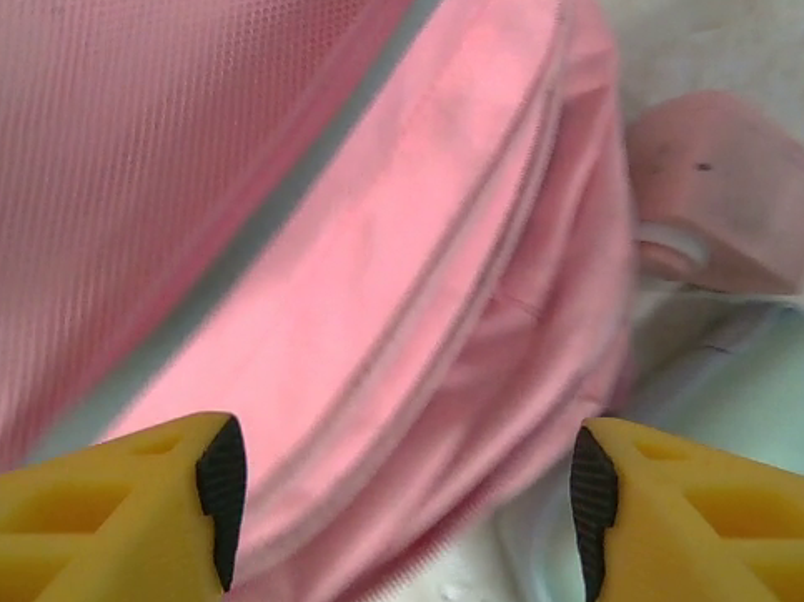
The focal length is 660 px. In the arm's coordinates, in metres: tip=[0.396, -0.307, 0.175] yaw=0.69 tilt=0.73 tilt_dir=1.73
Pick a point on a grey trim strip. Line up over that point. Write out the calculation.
Grey trim strip: pixel (84, 424)
Going straight down, the gripper lands at: (289, 394)
Offset right in the image ≈ -0.044 m
Offset up in the image ≈ -0.004 m
Image right, in the arm's axes = (cos(yaw), sin(yaw)) = (cos(0.69), sin(0.69)) = (0.771, 0.637)
Image up, in the arm's axes = (-sin(yaw), cos(yaw)) = (-0.637, 0.771)
Move = offset right · image right + offset up · image up = -0.044 · (0.771, 0.637) + (-0.004) · (-0.637, 0.771) = (-0.031, -0.031) m
Target = tip + move = (0.396, -0.307) + (-0.031, -0.031) = (0.365, -0.338) m
Length of the move = √((-0.031)² + (-0.031)²) = 0.044 m
Lined up before moving (within 0.02 m)? 0.044 ≥ 0.02, so no
